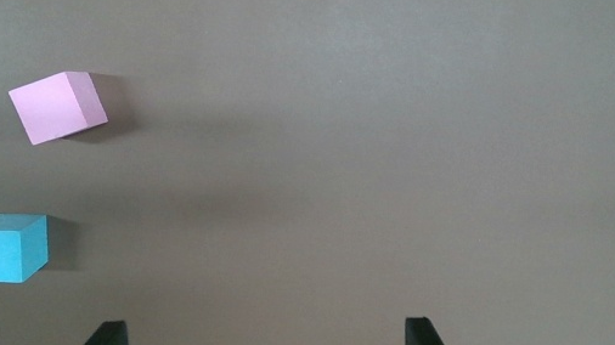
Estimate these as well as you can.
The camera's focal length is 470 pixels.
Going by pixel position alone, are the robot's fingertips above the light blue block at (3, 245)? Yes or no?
No
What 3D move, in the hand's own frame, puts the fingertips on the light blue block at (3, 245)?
Left 300mm, down 76mm, forward 326mm
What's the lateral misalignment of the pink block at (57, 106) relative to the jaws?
Left 230mm
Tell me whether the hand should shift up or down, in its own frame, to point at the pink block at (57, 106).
Up
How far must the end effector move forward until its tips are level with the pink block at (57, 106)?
319mm
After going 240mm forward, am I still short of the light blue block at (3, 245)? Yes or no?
Yes
